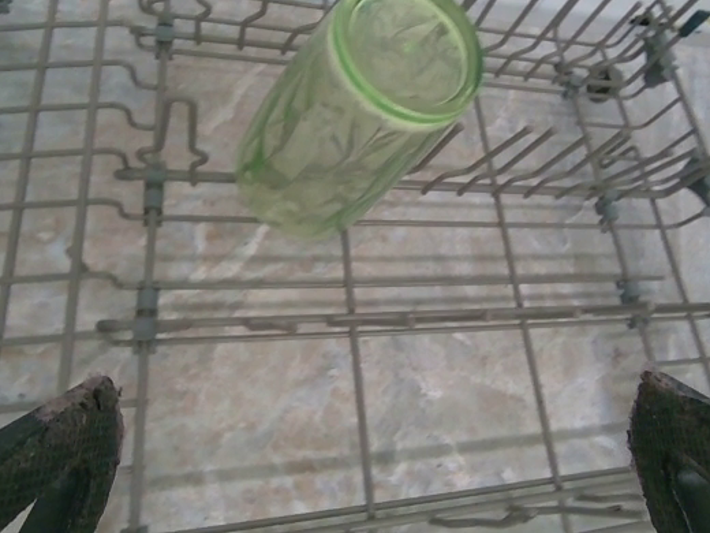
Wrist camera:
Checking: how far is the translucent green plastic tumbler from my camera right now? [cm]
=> Roughly 19.1 centimeters from the viewpoint.
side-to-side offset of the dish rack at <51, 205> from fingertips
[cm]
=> I'd say 17.4 centimeters to the left.
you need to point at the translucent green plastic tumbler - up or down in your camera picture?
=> Up, toward the translucent green plastic tumbler.
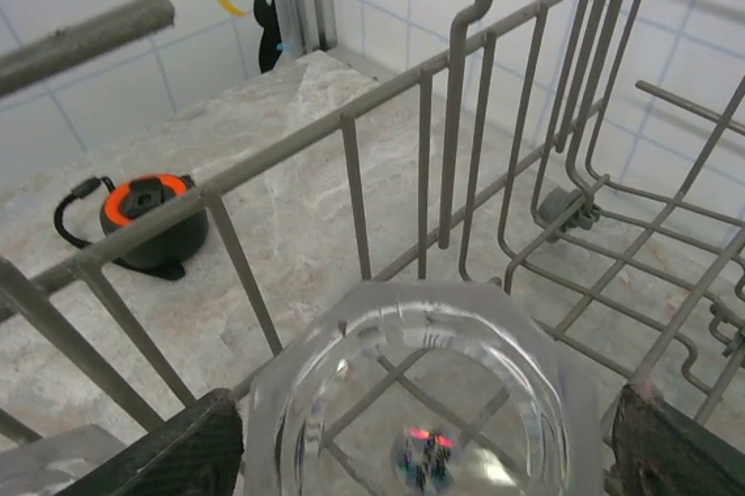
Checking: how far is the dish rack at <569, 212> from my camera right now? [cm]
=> Roughly 27.8 centimeters from the viewpoint.
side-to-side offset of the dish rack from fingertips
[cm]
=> I'd say 7.9 centimeters to the right.
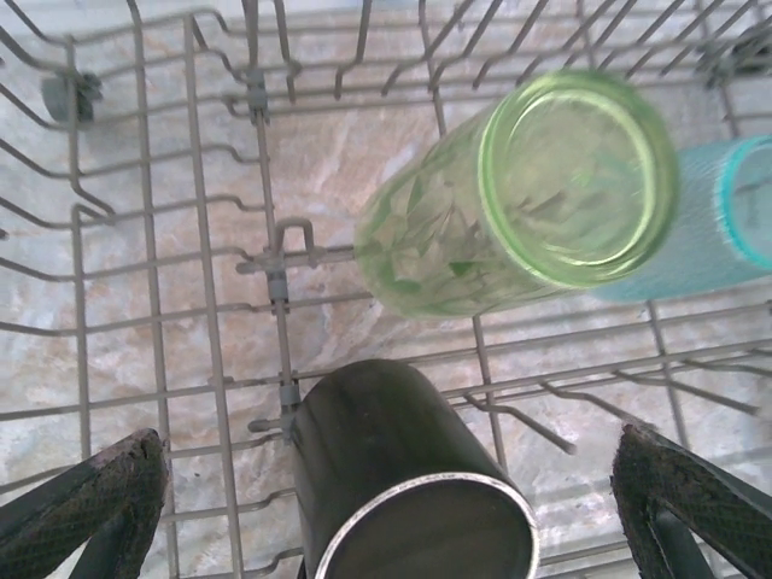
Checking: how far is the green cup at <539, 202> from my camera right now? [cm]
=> Roughly 13.0 centimeters from the viewpoint.
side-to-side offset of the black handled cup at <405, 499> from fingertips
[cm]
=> I'd say 0.5 centimeters to the right.
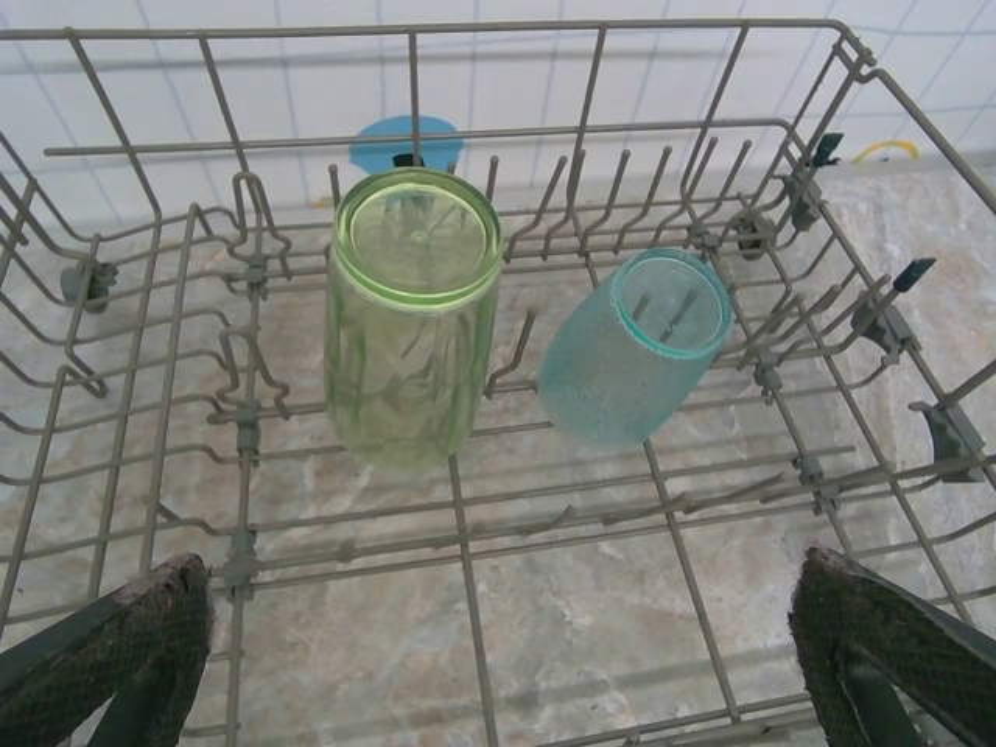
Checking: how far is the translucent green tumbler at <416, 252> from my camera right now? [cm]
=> Roughly 21.7 centimeters from the viewpoint.
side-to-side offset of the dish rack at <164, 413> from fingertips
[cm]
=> I'd say 15.9 centimeters to the left.
